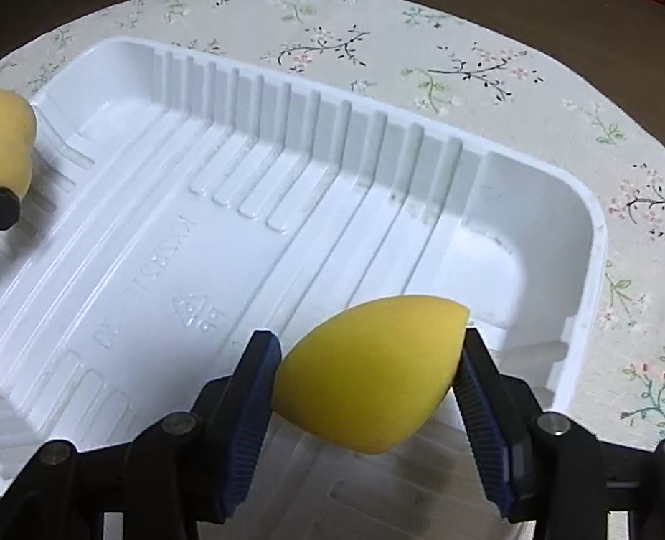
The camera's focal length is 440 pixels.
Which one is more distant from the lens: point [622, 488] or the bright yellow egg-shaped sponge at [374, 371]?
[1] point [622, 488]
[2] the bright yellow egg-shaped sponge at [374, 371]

2

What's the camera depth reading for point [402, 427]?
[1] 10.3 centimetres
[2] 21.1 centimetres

1

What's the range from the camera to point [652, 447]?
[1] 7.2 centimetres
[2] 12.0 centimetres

2

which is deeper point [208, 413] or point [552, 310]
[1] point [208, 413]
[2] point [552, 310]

2

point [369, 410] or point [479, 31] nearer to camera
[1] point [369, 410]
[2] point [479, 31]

1

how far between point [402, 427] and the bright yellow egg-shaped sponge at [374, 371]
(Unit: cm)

1.6 centimetres.

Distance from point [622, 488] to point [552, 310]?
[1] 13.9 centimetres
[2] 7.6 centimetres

2

